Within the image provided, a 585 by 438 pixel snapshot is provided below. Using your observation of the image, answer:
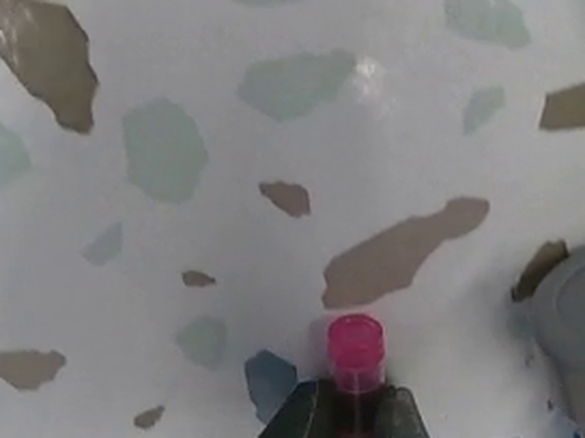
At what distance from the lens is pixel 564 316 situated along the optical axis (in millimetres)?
127

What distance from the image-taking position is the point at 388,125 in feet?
0.42

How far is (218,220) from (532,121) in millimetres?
51

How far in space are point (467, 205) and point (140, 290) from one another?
0.178 ft

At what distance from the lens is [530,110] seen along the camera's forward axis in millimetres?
127

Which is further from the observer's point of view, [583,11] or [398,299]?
[398,299]

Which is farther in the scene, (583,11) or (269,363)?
(269,363)

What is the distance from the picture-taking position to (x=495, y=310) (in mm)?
144

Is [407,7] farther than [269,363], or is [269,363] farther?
[269,363]

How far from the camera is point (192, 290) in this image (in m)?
0.14

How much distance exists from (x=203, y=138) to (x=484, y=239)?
0.05 metres

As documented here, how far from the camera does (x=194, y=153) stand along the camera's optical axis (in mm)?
127

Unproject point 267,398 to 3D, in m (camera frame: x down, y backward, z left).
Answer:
(0.032, -0.149, 0.004)

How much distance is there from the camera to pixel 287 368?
0.481 ft

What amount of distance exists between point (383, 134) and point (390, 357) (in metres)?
0.04

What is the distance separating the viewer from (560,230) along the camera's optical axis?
138 millimetres

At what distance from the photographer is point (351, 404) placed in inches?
5.03

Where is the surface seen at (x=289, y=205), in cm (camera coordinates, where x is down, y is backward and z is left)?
(-0.2, -13.2, 0.0)

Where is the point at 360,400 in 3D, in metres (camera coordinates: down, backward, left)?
(0.030, -0.135, -0.011)

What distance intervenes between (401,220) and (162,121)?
0.04 meters

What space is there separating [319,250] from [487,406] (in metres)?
0.05
